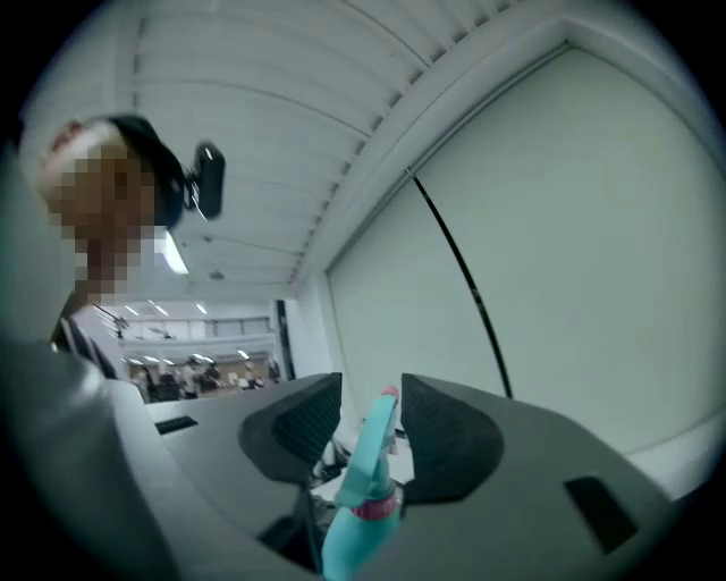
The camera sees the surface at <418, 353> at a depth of one hundred twenty-two centimetres.
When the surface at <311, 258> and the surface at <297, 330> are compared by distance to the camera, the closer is the surface at <311, 258>.
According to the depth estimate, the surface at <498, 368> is seventy-six centimetres from the camera.
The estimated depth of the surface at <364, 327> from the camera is one hundred seventy-seven centimetres.
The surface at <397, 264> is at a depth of one hundred thirty-eight centimetres.
